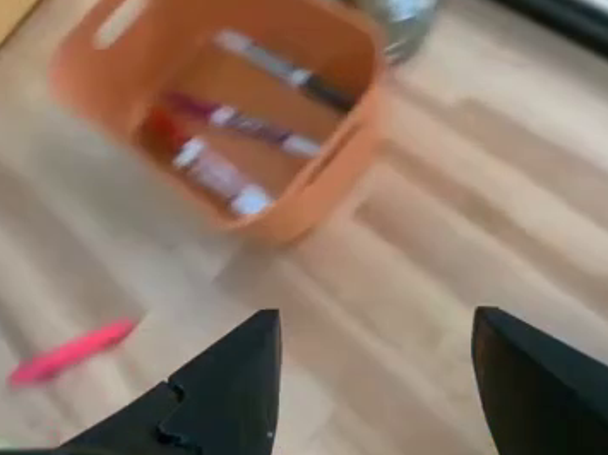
The z-distance from the camera to the point at (161, 308) is 377 millimetres.
For the point at (326, 156) versus the point at (259, 76), the deeper object is the point at (259, 76).
Measured from the camera, the point at (418, 55) is 390 millimetres away.
The distance from the camera to the point at (429, 221) is 347 millimetres.
